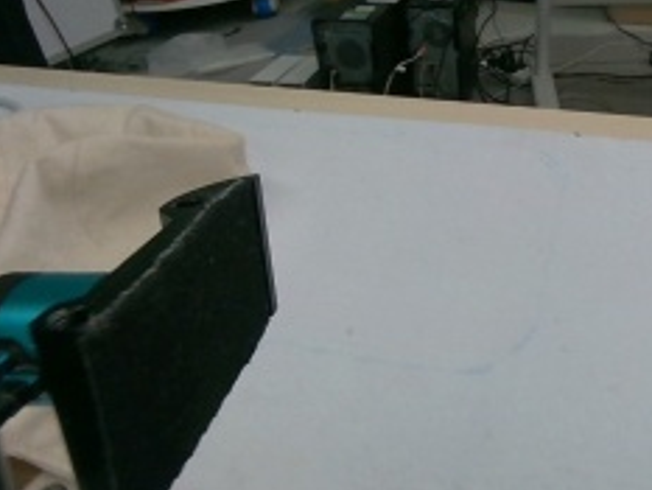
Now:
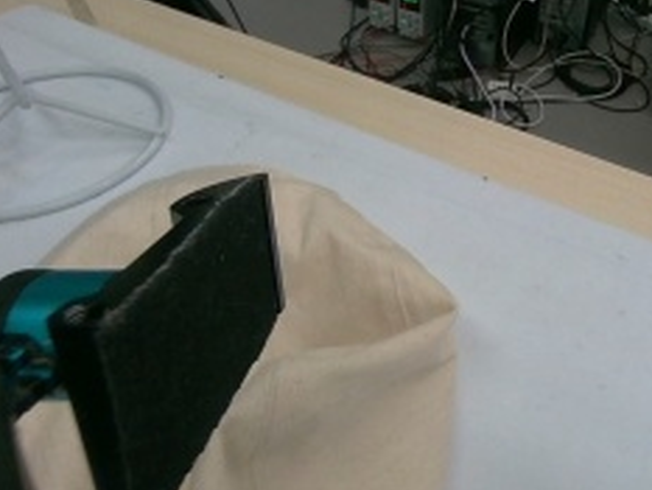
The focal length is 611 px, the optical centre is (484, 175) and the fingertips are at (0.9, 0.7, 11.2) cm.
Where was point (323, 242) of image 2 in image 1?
[143, 125]
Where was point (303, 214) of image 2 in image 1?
[127, 114]
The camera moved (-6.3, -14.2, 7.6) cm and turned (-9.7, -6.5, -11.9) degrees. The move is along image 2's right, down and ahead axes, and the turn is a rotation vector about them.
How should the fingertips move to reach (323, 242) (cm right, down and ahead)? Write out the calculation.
In image 1: (143, 125)
Lens distortion: small
Corrected for the turn = (143, 125) rotated by (9.7, 6.5, 11.9) degrees = (245, -37)
Parallax in y = -37 - 242 = -279 px
Pixels from centre = -37 - 175 = -212 px
Depth = (focal length * move down - pixels from centre * move ahead) / parallax = (611 * (-14.2) - (-212) * 7.6) / (-279) = (-8676.2 - (-1611.2)) / (-279) = -7065 / (-279) = 25.3 cm
Right of the camera = (x - centre x) * depth / focal length = (323 - 484) * 25.3 / 611 = -6.7 cm
Down from the camera = (y - centre y) * depth / focal length = (242 - 175) * 25.3 / 611 = 2.8 cm
Offset = (right, down, depth) - fingertips = (-6.7, 2.8, 25.3) - (0.9, 0.7, 11.2) = (-7.6, 2.1, 14.1) cm
Would the fingertips close on that exact spot? no
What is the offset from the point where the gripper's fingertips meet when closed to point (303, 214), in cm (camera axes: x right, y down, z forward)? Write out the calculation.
In image 1: (127, 114)
Lens distortion: small
Corrected for the turn = (127, 114) rotated by (9.7, 6.5, 11.9) degrees = (232, -51)
Parallax in y = -51 - 214 = -265 px
Pixels from centre = -51 - 175 = -226 px
Depth = (focal length * move down - pixels from centre * move ahead) / parallax = (611 * (-14.2) - (-226) * 7.6) / (-265) = (-8676.2 - (-1717.6)) / (-265) = -6958.6 / (-265) = 26.3 cm
Right of the camera = (x - centre x) * depth / focal length = (303 - 484) * 26.3 / 611 = -7.8 cm
Down from the camera = (y - centre y) * depth / focal length = (214 - 175) * 26.3 / 611 = 1.7 cm
Offset = (right, down, depth) - fingertips = (-7.8, 1.7, 26.3) - (0.9, 0.7, 11.2) = (-8.7, 1.0, 15.1) cm
Would the fingertips close on that exact spot? no
